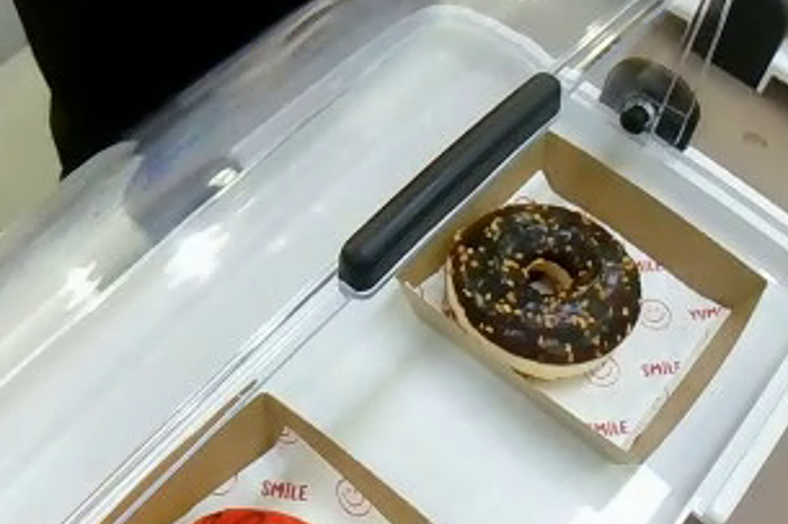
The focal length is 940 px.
Would the chocolate donut at [538, 280] go between two walls 5 cm apart?

no

How far does the cardboard box at [580, 176] lie from the point of view of this shot?

~48.3 cm

